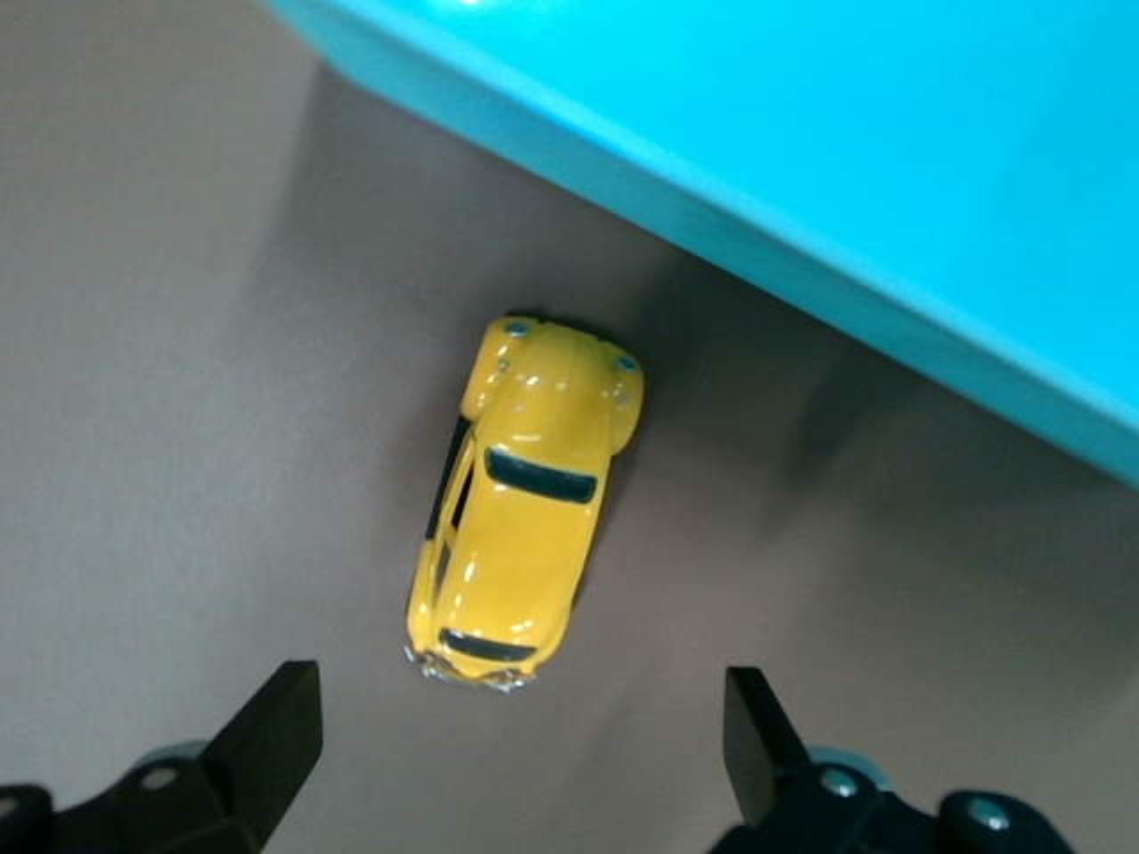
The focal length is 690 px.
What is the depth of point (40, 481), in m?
0.188
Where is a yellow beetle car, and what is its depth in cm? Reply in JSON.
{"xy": [552, 399], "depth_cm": 18.2}
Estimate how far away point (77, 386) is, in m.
0.184
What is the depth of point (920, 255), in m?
0.210
